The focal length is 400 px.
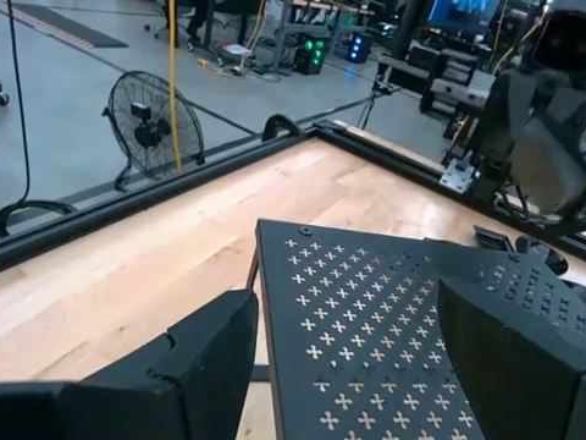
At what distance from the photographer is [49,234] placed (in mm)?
409

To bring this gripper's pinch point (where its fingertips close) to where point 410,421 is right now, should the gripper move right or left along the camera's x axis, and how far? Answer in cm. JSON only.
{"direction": "right", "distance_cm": 3.6}

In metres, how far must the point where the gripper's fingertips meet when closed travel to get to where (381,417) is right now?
0.09

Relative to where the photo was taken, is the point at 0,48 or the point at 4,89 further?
the point at 0,48

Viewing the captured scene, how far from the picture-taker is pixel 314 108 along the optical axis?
4.26 meters

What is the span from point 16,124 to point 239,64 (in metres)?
2.92

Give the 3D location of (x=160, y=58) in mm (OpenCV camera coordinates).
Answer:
(-1452, -1779, 4402)

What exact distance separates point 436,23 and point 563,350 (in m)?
1.33

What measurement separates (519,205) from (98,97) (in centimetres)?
312.8

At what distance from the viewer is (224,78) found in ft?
14.30

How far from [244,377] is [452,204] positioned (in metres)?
0.74

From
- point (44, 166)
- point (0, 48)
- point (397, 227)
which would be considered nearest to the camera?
point (397, 227)

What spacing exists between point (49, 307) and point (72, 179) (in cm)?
197.9

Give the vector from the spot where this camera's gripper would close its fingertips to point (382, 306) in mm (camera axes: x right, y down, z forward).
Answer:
(36, 29, 112)

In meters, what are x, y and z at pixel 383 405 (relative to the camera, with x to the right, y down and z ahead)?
(0.039, 0.080, 0.167)

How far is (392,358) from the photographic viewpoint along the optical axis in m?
0.19

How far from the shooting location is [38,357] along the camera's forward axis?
1.020 feet

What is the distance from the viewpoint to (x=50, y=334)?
331 millimetres

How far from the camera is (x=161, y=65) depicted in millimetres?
4167

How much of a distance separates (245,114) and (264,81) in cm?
128.4

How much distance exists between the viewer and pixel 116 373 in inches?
2.42

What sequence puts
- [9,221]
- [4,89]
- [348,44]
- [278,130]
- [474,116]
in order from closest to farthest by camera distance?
[474,116], [278,130], [9,221], [4,89], [348,44]

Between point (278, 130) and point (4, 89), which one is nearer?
point (278, 130)

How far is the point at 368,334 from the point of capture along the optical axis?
7.90 inches

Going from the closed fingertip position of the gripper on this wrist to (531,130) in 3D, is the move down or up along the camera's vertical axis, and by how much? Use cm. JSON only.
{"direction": "up", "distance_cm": 8.6}

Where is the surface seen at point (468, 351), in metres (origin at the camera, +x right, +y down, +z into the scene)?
(0.039, 0.030, 0.087)

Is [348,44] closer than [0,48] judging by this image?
No
